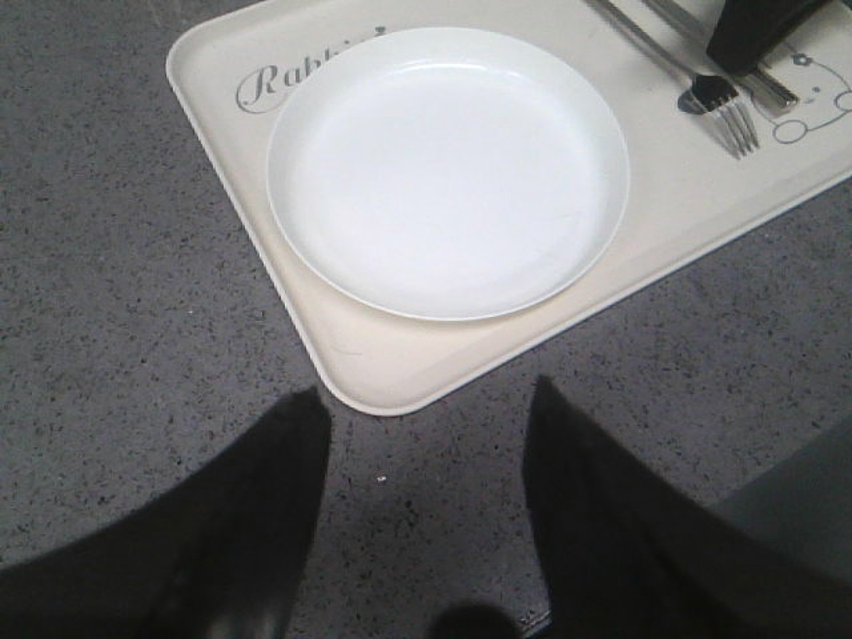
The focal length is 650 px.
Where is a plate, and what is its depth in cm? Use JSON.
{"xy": [447, 169], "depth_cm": 35.2}
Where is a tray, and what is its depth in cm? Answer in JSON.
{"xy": [234, 67], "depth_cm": 38.9}
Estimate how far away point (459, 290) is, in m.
0.318
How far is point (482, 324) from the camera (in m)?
0.313
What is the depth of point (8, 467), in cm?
28.3
